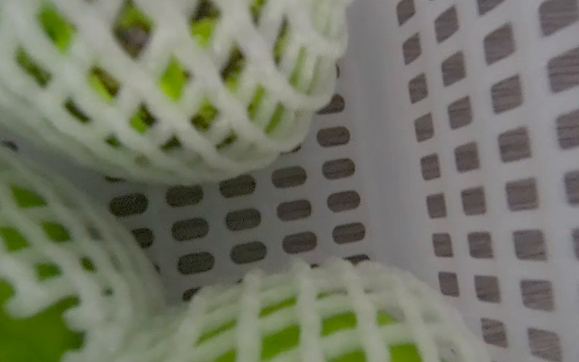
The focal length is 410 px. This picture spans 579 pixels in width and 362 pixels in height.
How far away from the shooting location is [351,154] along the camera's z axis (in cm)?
12.8

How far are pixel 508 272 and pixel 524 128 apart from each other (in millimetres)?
32

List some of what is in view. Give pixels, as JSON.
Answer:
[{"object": "foam nets", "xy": [157, 55]}]

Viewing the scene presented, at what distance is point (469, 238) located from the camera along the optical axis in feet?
0.34

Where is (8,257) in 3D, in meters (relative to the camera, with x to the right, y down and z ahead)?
(-0.050, 0.013, 0.077)

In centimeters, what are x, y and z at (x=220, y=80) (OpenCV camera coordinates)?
(-1.1, -1.4, 6.7)

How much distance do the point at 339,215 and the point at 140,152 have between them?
0.218 ft

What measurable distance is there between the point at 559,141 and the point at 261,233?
0.08 m

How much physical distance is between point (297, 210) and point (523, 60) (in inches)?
2.82

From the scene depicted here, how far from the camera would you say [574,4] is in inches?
2.92

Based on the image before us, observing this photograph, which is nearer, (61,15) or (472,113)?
(61,15)

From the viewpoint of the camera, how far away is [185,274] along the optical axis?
0.12 meters

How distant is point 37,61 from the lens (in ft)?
0.21

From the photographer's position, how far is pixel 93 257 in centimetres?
8.9

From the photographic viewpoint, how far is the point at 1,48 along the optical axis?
0.213 feet

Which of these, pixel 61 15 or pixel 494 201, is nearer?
pixel 61 15

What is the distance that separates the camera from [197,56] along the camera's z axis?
0.209 ft
